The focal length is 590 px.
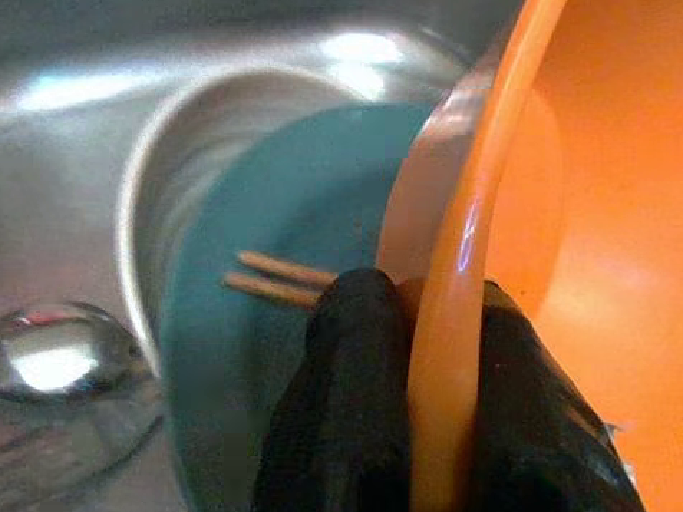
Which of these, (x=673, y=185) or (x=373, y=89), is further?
(x=373, y=89)

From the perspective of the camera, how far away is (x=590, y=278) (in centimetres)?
18.7

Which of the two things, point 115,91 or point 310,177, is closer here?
point 310,177

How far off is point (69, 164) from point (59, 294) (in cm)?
6.6

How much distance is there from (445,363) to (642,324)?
0.505 feet

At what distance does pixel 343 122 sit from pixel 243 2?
0.388ft

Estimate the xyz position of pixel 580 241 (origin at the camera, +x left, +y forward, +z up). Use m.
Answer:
(-0.078, 0.186, 0.004)

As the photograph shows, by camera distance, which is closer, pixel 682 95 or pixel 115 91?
pixel 682 95

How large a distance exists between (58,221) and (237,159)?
98mm

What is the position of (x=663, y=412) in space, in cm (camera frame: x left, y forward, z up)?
(-10.7, 18.6, -5.2)

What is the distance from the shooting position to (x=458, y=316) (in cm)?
6.4

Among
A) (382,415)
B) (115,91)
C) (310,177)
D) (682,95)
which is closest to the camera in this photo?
(382,415)

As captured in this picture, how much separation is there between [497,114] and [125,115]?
25.1cm

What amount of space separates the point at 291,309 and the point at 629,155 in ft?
0.377

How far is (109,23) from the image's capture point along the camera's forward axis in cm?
27.1

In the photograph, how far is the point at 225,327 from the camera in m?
0.165

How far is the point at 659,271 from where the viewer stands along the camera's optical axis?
0.187 m

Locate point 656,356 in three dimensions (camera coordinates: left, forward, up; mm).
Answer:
(-105, 188, -34)

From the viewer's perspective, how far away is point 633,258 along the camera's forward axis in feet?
0.613

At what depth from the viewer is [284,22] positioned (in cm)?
31.1

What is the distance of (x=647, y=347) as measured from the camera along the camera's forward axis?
188 mm

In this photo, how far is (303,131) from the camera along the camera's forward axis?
216 mm

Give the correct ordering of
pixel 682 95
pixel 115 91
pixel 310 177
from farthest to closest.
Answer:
pixel 115 91 → pixel 310 177 → pixel 682 95
